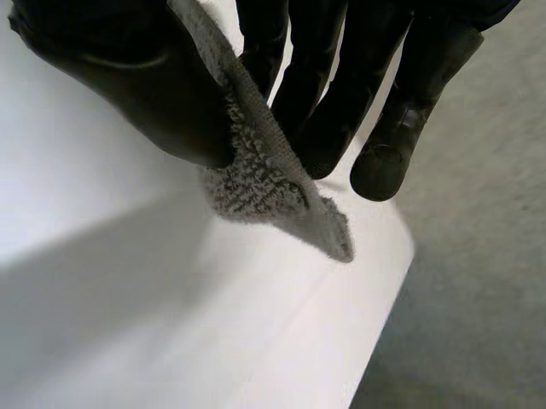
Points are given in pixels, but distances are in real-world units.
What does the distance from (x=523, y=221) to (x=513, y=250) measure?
65mm

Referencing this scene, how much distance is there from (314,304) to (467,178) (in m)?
0.426

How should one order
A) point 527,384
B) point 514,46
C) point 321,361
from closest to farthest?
1. point 321,361
2. point 514,46
3. point 527,384

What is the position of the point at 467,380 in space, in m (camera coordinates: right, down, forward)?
(0.464, 0.422, 0.784)

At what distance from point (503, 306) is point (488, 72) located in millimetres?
462

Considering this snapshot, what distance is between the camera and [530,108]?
21.79 inches

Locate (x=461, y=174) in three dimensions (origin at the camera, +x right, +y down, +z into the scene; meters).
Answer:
(0.369, -0.053, 0.642)

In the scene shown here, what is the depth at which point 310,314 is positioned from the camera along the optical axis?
41.1 centimetres

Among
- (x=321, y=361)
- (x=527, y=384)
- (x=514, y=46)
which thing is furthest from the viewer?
(x=527, y=384)

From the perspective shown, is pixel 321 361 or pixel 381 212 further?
pixel 381 212

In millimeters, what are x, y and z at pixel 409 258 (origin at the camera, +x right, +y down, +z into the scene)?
(294, 120, 705)

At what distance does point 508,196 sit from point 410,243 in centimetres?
20.6

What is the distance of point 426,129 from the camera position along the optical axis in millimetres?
648

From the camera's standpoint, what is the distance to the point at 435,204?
0.687 metres

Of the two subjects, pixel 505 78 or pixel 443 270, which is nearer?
pixel 505 78

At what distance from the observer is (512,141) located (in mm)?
582

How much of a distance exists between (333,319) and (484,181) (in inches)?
16.30

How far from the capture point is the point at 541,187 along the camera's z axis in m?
0.582

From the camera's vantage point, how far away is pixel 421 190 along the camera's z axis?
0.691 m

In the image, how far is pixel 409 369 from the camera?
0.861 meters

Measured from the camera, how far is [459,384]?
0.798 metres

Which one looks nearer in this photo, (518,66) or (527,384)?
(518,66)

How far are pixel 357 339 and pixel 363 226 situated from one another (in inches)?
8.38
